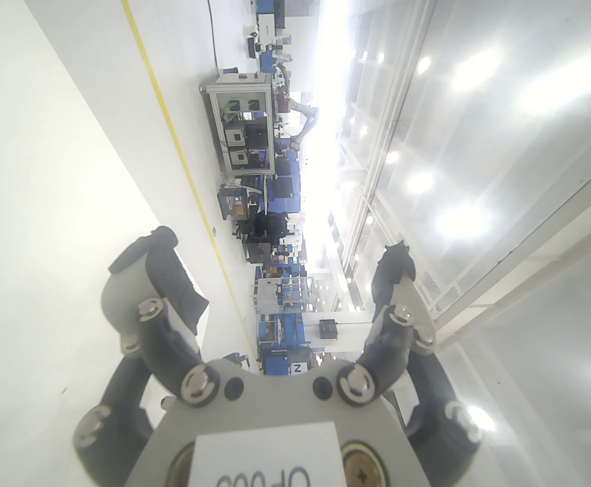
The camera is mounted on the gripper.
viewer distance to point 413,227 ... 5909 millimetres
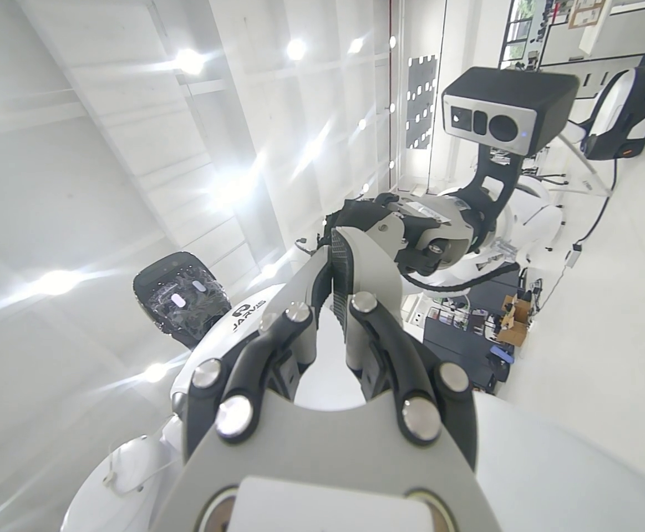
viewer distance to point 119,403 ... 4246 millimetres
